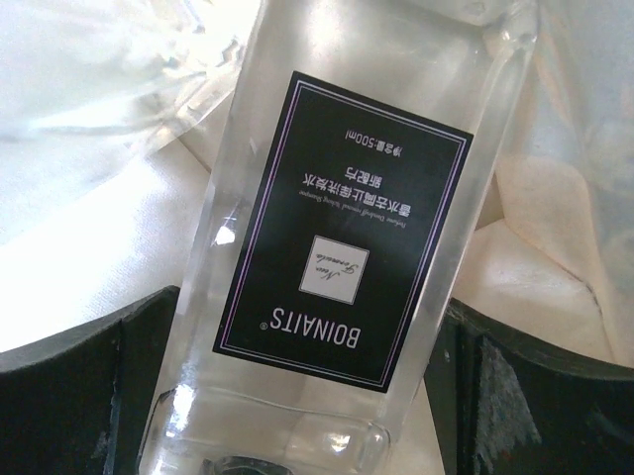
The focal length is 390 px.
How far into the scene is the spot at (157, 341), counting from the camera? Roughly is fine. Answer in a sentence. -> The spot at (157, 341) has a depth from the camera of 5 inches.
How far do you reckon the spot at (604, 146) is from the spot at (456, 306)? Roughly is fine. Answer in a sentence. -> The Euclidean distance from the spot at (604, 146) to the spot at (456, 306) measures 4 inches.
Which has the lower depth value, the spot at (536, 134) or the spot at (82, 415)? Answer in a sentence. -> In this photo, of the spot at (536, 134) and the spot at (82, 415), the one closer to the camera is the spot at (82, 415).
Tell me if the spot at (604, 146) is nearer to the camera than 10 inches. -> Yes
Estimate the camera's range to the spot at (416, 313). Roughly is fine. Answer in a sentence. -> The spot at (416, 313) has a depth from the camera of 5 inches.
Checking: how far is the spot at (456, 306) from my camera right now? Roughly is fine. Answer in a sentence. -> The z-distance from the camera to the spot at (456, 306) is 4 inches.
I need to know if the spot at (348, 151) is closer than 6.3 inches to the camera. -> Yes
